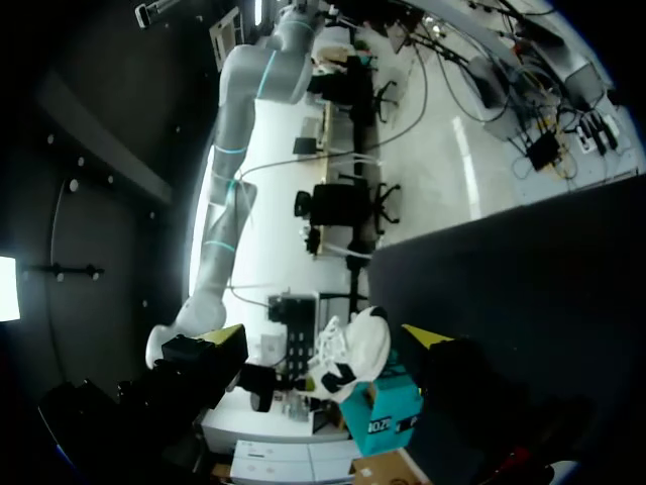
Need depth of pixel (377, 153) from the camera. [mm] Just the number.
2804
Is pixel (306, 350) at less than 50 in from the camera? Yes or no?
no
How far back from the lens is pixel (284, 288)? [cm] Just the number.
310.9
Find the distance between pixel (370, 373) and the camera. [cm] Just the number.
34.2
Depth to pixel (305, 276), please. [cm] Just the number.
317.8
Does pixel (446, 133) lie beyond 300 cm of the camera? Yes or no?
no
